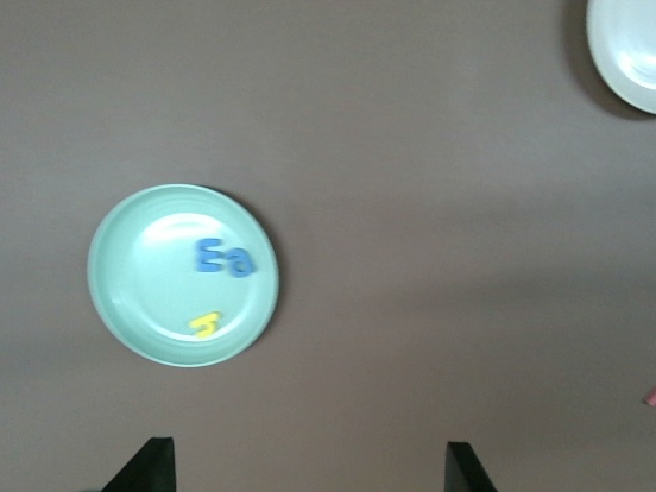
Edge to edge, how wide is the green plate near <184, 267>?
about 0.202 m

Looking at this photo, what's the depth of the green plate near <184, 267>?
about 0.513 m

